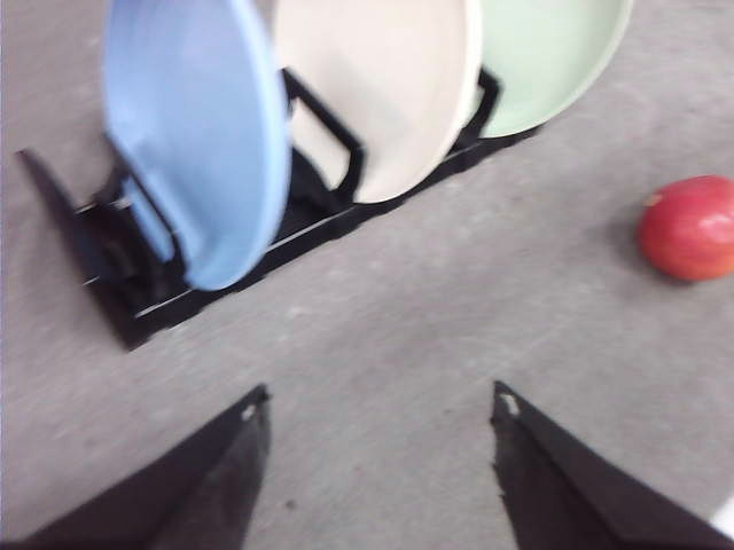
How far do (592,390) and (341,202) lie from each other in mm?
228

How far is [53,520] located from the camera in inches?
11.31

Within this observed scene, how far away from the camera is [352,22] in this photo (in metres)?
0.39

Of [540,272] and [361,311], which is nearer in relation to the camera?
[361,311]

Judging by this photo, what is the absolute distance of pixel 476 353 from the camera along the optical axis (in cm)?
36.8

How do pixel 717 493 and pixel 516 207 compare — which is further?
pixel 516 207

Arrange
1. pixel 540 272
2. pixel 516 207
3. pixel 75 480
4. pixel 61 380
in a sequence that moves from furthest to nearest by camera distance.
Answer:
pixel 516 207, pixel 540 272, pixel 61 380, pixel 75 480

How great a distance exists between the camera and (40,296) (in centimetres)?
36.3

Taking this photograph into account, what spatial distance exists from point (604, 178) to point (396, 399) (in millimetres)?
296

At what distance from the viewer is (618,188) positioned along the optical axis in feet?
1.57

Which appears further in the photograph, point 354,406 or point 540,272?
point 540,272

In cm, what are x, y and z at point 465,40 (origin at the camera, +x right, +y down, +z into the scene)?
(5.2, -14.7, 32.8)

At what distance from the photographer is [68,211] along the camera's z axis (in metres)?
0.32

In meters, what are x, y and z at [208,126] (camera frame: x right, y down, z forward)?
(-0.110, -0.094, 0.331)

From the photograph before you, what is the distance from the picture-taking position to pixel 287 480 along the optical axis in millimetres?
312

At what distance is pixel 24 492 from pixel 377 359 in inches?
8.63

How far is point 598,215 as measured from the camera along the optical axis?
1.493 feet

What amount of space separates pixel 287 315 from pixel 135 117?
0.18m

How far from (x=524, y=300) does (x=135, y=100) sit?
0.32 meters

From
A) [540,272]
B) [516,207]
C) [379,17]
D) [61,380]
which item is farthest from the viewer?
[516,207]

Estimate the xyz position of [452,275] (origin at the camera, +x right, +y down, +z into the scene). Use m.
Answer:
(0.055, 0.001, 0.405)

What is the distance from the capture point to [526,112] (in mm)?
445

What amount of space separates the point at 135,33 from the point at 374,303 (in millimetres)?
241
